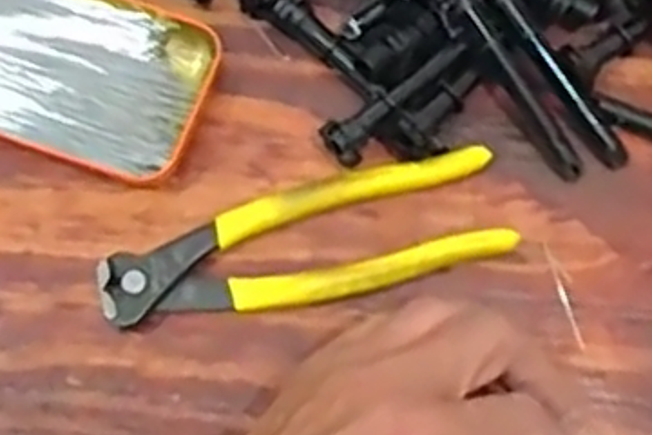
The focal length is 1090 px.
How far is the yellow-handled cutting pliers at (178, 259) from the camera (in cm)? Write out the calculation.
Edge pixels: (97, 273), (493, 159)
Actual span across the view ≈ 16.6 cm
Span in the image = √((493 - 97)² + (273 - 159)²) = 412 px
Distance = focal length × actual span / span in the image = 1090 × 16.6 / 412 = 43.9 cm
